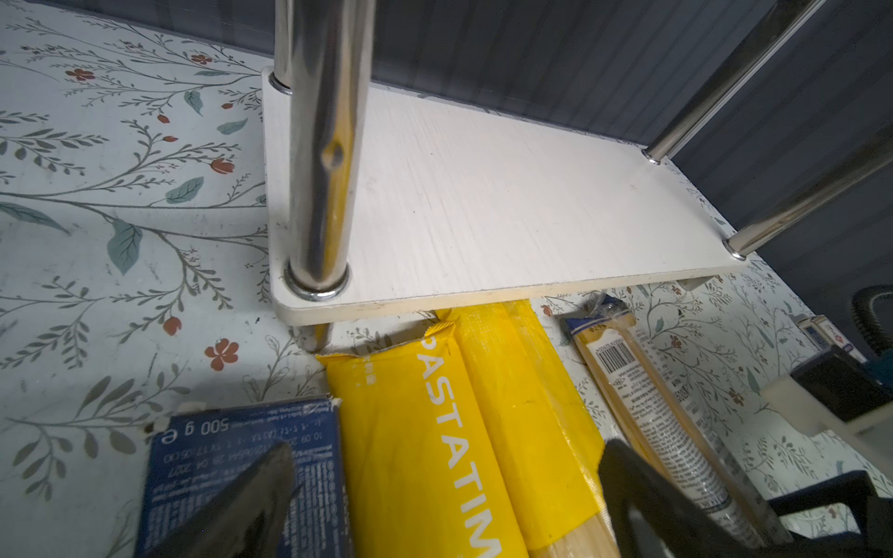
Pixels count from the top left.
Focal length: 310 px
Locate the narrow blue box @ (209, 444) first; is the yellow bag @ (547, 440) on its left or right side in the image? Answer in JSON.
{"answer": "right"}
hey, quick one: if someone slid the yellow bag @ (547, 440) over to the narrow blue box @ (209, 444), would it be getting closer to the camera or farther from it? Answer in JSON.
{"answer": "closer"}
